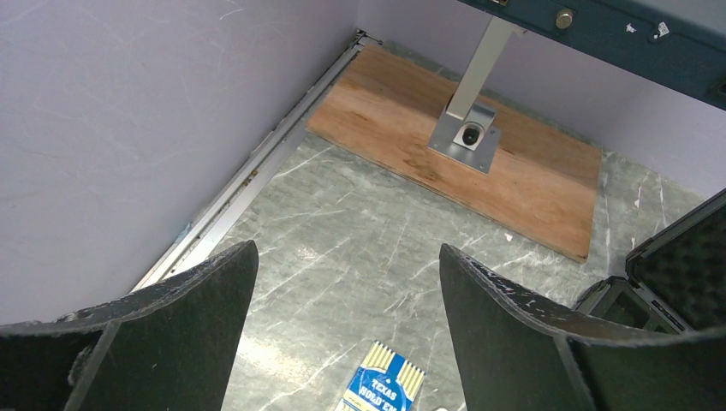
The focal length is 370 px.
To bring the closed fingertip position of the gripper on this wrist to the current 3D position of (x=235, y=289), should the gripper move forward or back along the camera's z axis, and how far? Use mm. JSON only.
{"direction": "back", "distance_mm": 25}

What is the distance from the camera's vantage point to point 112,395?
6.5cm

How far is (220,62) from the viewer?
384mm

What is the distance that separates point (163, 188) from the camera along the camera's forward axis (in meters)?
0.402

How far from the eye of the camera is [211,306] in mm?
104

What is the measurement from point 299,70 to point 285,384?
427mm

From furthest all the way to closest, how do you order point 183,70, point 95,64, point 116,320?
point 183,70
point 95,64
point 116,320

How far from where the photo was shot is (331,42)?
1.987 ft

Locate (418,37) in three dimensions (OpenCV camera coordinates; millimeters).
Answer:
(100, -303, 654)

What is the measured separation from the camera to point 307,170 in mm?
515

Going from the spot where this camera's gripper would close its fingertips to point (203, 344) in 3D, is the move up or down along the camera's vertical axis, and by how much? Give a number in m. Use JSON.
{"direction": "down", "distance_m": 0.020}

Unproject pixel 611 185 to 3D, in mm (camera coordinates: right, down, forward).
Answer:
(409, -37, 599)

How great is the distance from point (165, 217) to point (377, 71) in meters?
0.395

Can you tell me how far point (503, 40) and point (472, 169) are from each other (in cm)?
18.9

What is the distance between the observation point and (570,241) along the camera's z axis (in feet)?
1.697

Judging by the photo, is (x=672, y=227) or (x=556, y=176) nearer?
(x=672, y=227)

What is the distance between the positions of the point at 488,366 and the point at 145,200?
1.296 feet

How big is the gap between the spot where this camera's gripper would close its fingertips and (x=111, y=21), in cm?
25.2

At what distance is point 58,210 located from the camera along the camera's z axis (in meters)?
0.297

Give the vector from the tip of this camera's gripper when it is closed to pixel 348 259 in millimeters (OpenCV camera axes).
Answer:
(-11, 47, 312)

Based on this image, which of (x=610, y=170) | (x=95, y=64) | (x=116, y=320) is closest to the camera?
(x=116, y=320)

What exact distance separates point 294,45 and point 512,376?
515mm

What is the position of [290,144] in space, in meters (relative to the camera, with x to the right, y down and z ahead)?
(-0.104, -0.093, 0.538)

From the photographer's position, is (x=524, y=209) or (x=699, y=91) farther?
(x=524, y=209)

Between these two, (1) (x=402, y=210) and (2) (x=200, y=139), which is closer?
(2) (x=200, y=139)

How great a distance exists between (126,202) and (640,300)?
588 mm

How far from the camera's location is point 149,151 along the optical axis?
35.5cm
